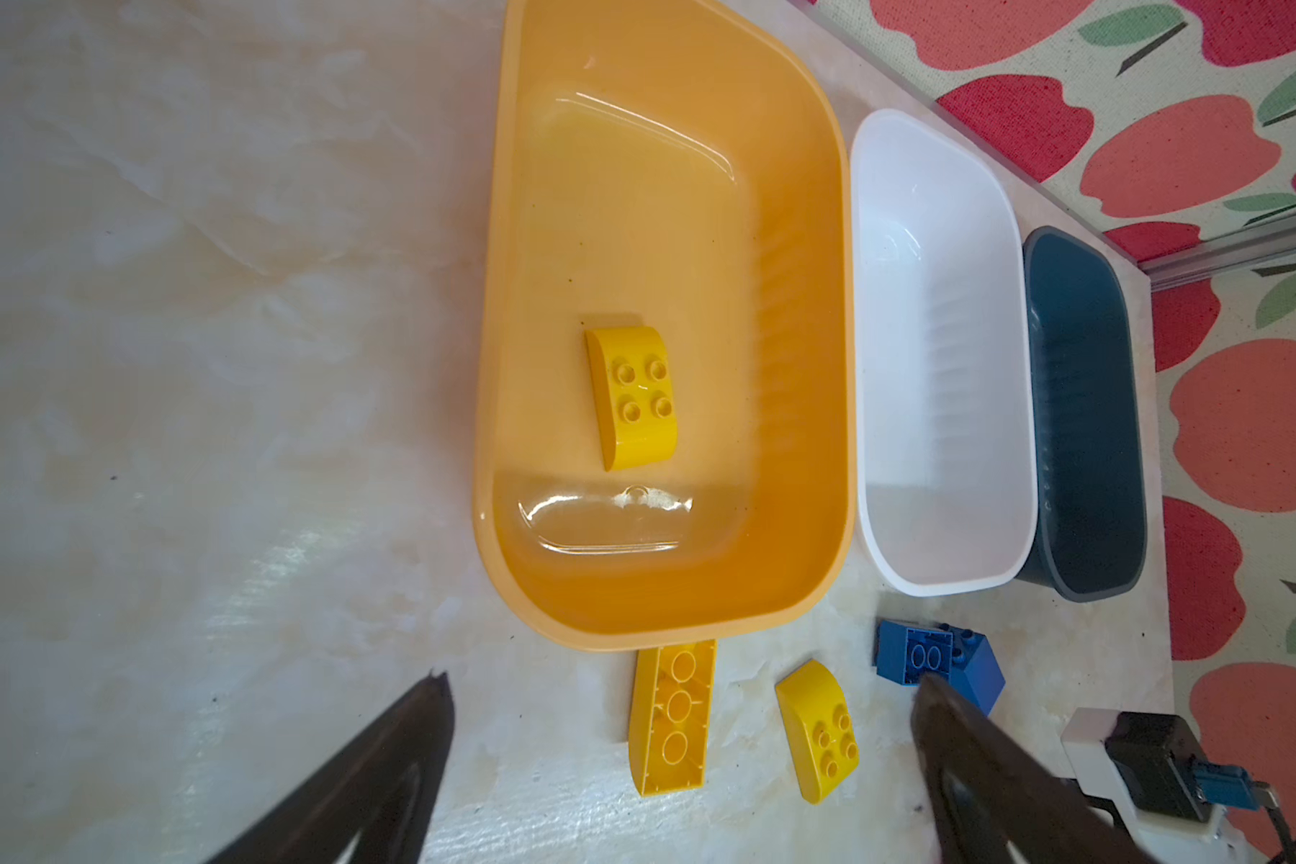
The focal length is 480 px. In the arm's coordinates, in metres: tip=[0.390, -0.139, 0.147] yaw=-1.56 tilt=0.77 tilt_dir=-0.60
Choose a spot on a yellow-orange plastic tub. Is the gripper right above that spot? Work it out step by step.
Yellow-orange plastic tub: pixel (669, 199)
Spot straight below the gripper: (570, 622)
Error right in the picture ~ 0.067 m
Error up in the picture ~ 0.185 m
Picture right, in the arm's axes = (cos(yaw), sin(yaw)) = (cos(-1.56), sin(-1.56)) = (0.011, -1.000)
Picture up, in the arm's axes = (-sin(yaw), cos(yaw)) = (1.000, 0.011)
Move = error right * picture right + error up * picture up = 0.067 * (0.011, -1.000) + 0.185 * (1.000, 0.011) = (0.186, -0.065) m
Goal = tip + move = (0.390, -0.139) + (0.186, -0.065) = (0.576, -0.204) m
Distance to move = sqrt(0.186**2 + (-0.065)**2) = 0.197 m
Lined up (within 0.02 m)? 0.197 >= 0.02, so no
